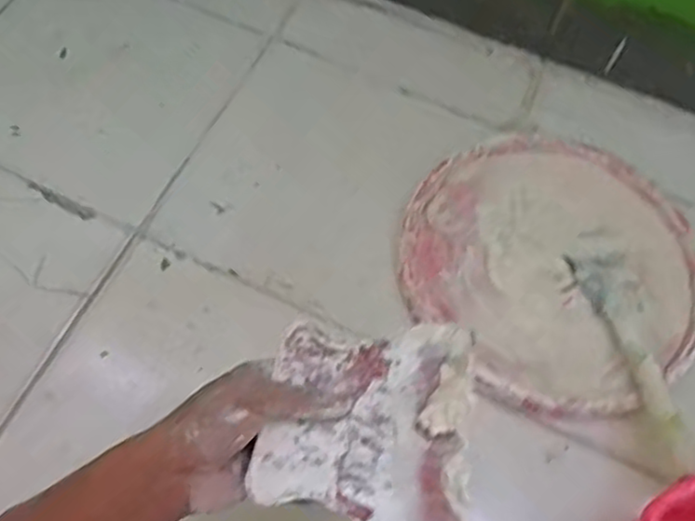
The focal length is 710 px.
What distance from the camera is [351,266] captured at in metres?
0.686

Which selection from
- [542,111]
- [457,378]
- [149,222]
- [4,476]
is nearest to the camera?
[457,378]

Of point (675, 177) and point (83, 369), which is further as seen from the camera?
point (675, 177)

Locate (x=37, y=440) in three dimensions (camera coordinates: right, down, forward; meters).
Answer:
(-0.261, 0.151, 0.580)

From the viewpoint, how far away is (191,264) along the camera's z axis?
0.677 m

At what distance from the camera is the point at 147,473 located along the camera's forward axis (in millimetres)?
415

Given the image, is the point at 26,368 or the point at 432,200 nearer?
the point at 26,368

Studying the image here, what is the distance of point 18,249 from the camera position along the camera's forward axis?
0.657 m

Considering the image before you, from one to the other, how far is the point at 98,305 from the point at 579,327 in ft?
1.471

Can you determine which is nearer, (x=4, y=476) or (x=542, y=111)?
(x=4, y=476)

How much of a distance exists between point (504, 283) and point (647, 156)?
25.1 cm

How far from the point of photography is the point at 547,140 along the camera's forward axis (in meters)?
0.784

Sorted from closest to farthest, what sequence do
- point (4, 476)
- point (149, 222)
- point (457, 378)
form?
1. point (457, 378)
2. point (4, 476)
3. point (149, 222)

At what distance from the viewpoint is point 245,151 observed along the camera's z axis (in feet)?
2.388

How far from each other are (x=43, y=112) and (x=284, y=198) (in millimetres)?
281

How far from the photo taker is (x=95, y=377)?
607 mm

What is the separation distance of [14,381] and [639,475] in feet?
1.781

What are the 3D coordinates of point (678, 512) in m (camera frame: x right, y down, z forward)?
(0.264, 0.202, 0.605)

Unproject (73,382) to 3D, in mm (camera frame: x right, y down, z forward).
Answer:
(-239, 106, 602)

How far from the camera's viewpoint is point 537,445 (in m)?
0.640

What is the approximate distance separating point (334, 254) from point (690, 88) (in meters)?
0.449

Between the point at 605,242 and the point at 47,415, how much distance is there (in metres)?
0.545

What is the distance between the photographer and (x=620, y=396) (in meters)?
0.657
